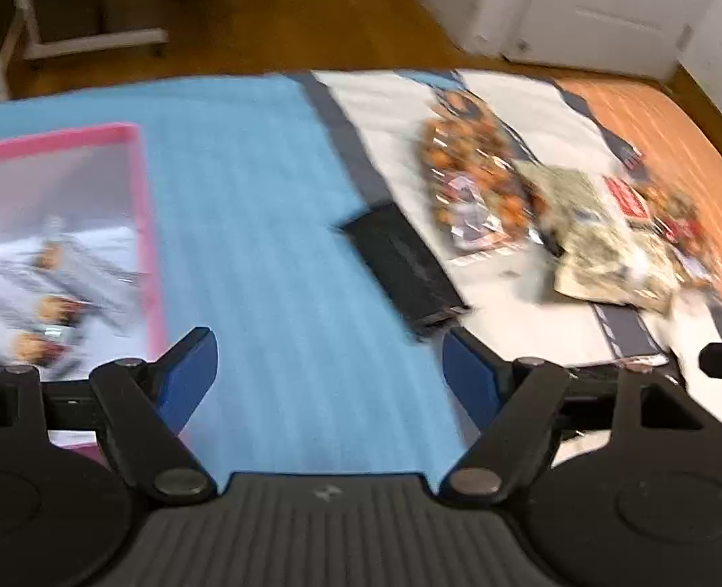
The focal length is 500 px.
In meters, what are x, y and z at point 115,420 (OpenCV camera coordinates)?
(-0.041, 0.023, 0.077)

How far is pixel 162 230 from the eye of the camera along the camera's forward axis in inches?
15.02

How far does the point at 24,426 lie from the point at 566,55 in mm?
1749

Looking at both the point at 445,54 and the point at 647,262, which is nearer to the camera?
the point at 647,262

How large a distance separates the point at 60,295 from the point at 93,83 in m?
0.967

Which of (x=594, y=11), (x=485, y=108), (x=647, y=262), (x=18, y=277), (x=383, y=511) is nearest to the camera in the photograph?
(x=383, y=511)

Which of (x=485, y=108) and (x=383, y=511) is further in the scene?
(x=485, y=108)

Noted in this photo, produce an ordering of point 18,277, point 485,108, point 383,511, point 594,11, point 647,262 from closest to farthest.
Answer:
point 383,511 → point 18,277 → point 647,262 → point 485,108 → point 594,11

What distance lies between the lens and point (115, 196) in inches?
13.27

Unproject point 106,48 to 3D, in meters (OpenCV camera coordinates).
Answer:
(-0.670, -0.628, 1.083)

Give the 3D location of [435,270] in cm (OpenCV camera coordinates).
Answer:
(6.0, -1.8, 40.4)

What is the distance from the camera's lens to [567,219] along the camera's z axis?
0.418 m

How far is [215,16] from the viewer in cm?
124.0

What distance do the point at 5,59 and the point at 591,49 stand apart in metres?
1.719

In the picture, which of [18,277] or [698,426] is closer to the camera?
[698,426]

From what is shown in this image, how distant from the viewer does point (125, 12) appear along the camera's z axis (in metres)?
1.174

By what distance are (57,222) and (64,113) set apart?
15.5 centimetres

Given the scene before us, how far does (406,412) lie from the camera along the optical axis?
1.155 feet

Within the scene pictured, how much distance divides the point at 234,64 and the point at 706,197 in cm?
109.5

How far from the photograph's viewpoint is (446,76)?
58.2 cm

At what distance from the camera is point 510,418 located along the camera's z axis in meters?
0.084

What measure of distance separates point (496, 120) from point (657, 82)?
1651 millimetres

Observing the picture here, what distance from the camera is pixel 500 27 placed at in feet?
4.296
